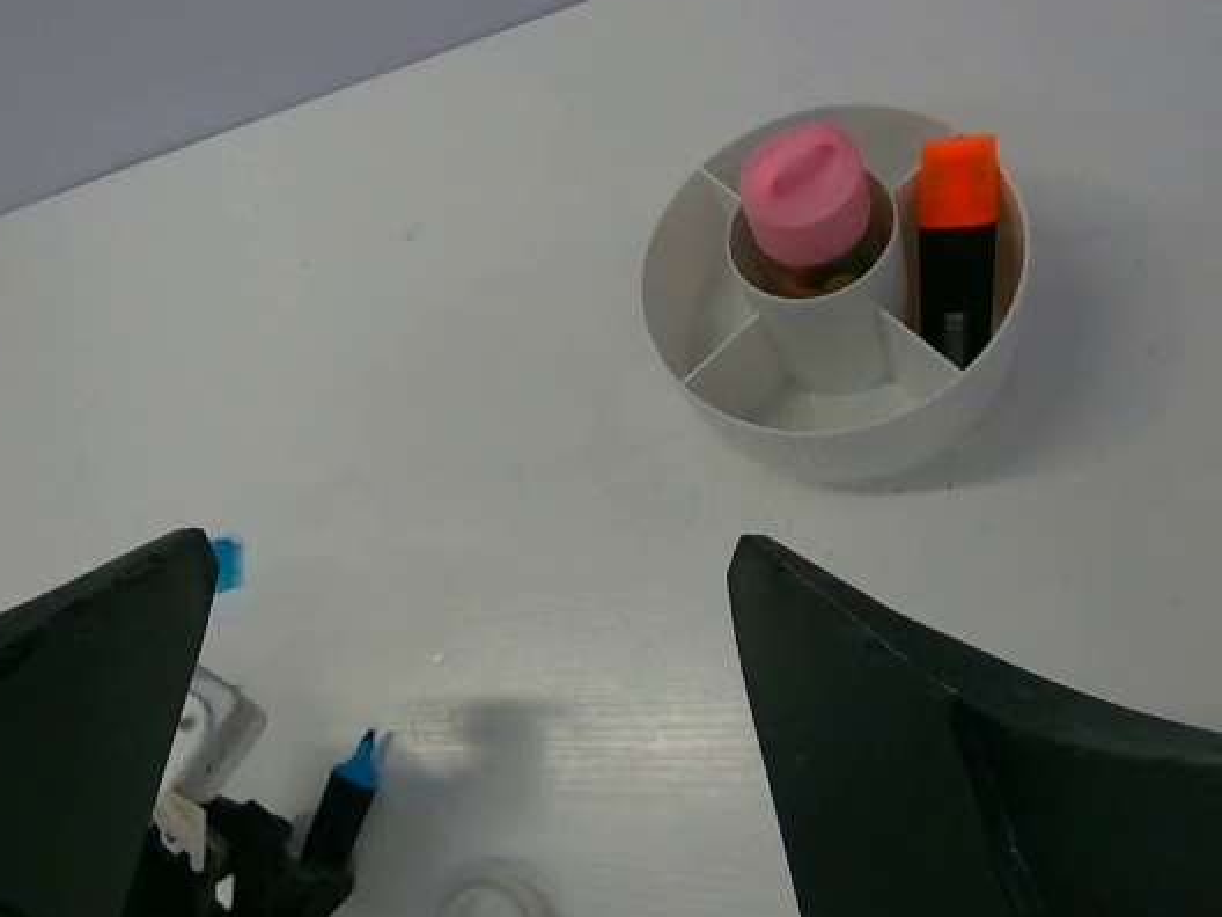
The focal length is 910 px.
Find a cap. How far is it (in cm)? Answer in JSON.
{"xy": [801, 184], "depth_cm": 30.7}
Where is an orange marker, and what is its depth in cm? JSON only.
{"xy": [961, 172], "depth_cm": 32.6}
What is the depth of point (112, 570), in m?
0.12
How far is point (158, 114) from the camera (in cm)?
69.7
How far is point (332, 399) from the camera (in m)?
0.57
